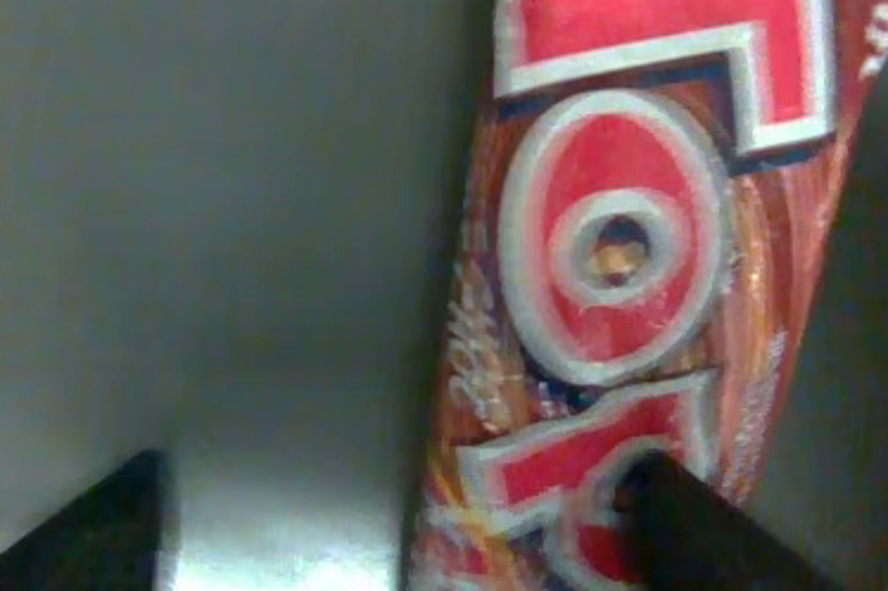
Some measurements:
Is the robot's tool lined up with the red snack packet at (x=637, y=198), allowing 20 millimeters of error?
No
